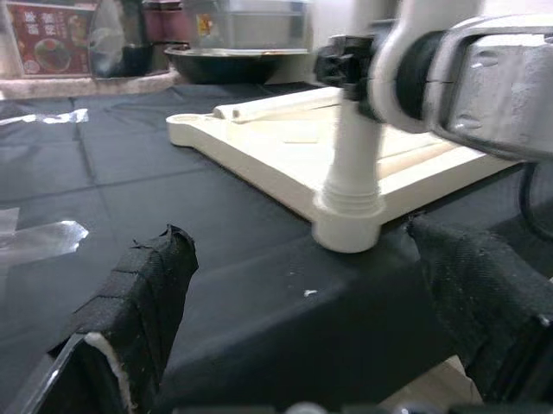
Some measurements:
quick check: the point at column 470, row 290 or the point at column 130, row 14 closer to cam? Reply in plain English.
=> The point at column 470, row 290 is closer to the camera.
quick check: the point at column 28, row 78 or the point at column 76, row 109 closer to cam? Reply in plain English.
=> The point at column 76, row 109 is closer to the camera.
quick check: the point at column 300, row 145 or the point at column 385, row 243 closer to cam? Reply in plain English.
=> The point at column 385, row 243 is closer to the camera.
How far away does the point at column 526, row 266 sit from the point where this was shot? Reply in plain English.
=> Depth: 0.070 meters.
distance from the point at column 470, row 290 to the point at column 76, row 109? Reply in plain English.
=> Just about 0.798 meters.
